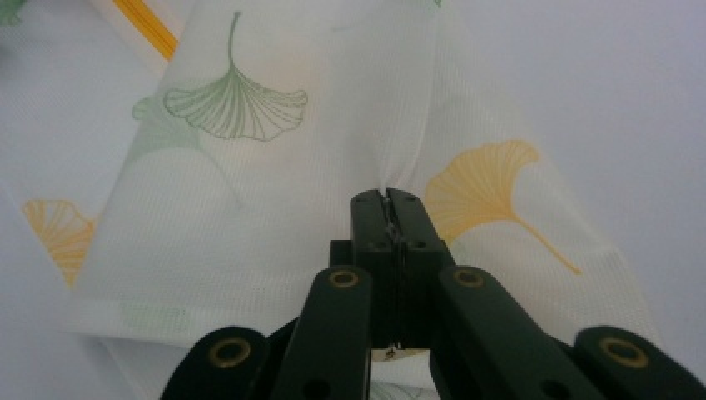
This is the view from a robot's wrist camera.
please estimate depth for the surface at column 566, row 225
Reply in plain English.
From the lens, the surface at column 566, row 225 is about 15.4 cm away.
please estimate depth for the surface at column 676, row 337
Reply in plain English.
From the lens, the surface at column 676, row 337 is about 14.1 cm away.
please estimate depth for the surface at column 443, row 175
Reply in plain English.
From the lens, the surface at column 443, row 175 is about 16.8 cm away.
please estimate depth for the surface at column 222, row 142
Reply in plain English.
From the lens, the surface at column 222, row 142 is about 17.0 cm away.
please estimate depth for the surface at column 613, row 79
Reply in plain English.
From the lens, the surface at column 613, row 79 is about 19.3 cm away.
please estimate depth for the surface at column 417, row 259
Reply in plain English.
From the lens, the surface at column 417, row 259 is about 8.2 cm away.
